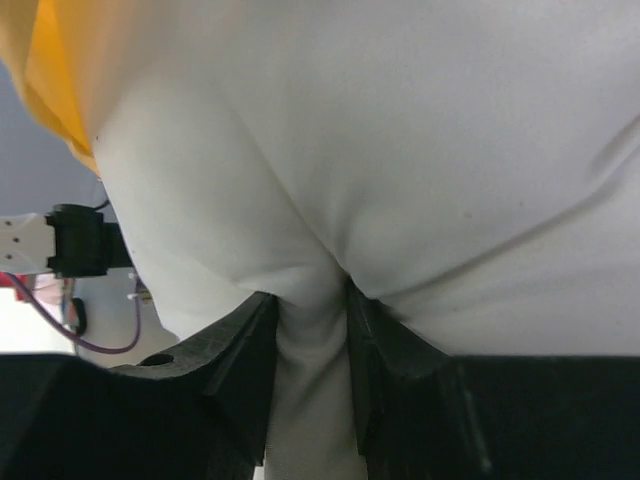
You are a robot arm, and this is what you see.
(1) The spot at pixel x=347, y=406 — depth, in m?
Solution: Roughly 0.128 m
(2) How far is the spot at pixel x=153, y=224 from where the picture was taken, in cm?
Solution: Roughly 14.4 cm
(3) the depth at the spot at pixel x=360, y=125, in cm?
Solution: Roughly 10.2 cm
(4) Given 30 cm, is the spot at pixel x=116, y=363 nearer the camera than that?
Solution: Nope
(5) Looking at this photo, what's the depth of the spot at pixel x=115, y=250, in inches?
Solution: Roughly 20.0 in
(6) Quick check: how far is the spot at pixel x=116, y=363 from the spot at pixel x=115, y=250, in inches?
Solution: Roughly 11.7 in
